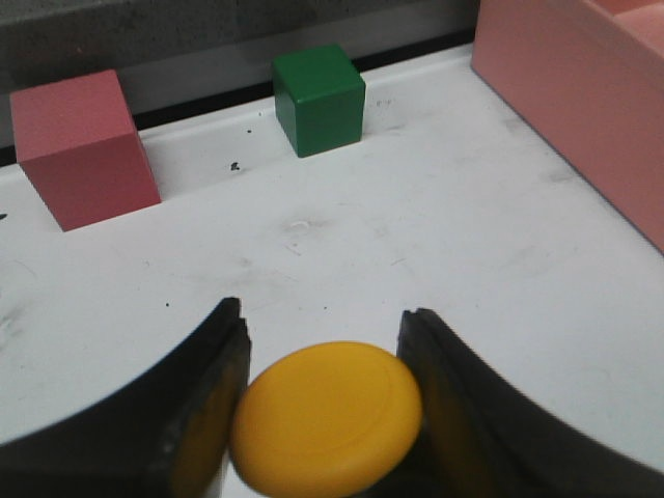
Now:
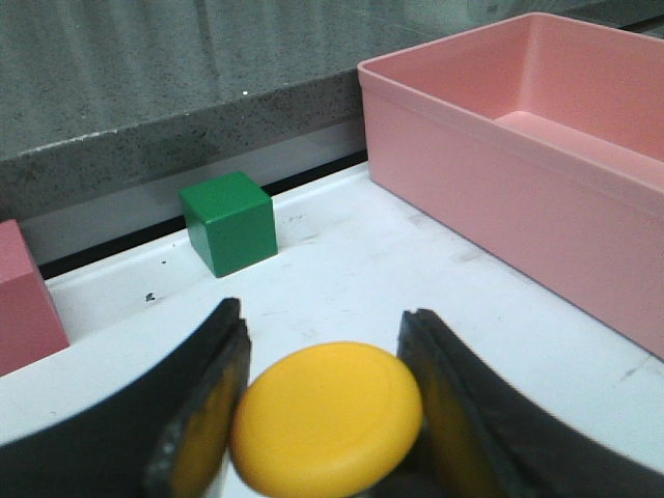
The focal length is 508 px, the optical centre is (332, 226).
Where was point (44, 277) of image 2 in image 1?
[137, 125]
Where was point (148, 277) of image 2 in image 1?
[234, 145]
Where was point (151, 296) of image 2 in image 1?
[236, 165]
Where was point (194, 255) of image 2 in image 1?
[278, 128]
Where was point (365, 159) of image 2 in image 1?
[471, 40]
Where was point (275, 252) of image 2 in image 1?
[358, 139]
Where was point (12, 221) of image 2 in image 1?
[112, 71]
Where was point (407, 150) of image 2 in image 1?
[522, 47]
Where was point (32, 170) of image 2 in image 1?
[132, 18]
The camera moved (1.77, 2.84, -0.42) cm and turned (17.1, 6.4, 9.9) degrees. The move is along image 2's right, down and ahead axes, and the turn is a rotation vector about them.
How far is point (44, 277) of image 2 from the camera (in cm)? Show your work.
Match in image 1: (137, 125)
Lens distortion: small
Without the rotation = (137, 125) rotated by (-17.1, -6.4, -9.9) degrees = (68, 318)
Shift in y = 318 - 277 = 41 px
Pixels from centre = 318 - 226 = 92 px
Depth = (focal length × move down - pixels from centre × move ahead) / shift = (508 × 2.84 - 92 × (-0.42)) / 41 = (1442.72 - (-38.64)) / 41 = 1481.36 / 41 = 36.1 cm
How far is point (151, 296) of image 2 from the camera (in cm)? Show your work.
Match in image 1: (236, 165)
Lens distortion: small
Without the rotation = (236, 165) rotated by (-17.1, -6.4, -9.9) degrees = (178, 341)
Shift in y = 341 - 296 = 45 px
Pixels from centre = 341 - 226 = 115 px
Depth = (focal length × move down - pixels from centre × move ahead) / shift = (508 × 2.84 - 115 × (-0.42)) / 45 = (1442.72 - (-48.3)) / 45 = 1491.02 / 45 = 33.1 cm
